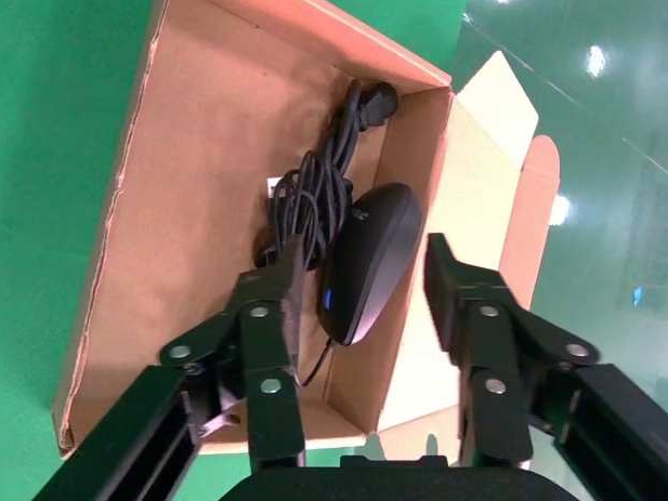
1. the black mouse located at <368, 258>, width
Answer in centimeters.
4.5 centimeters
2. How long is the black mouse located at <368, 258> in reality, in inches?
4.1 inches
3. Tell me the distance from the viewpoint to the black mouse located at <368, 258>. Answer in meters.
0.279 meters
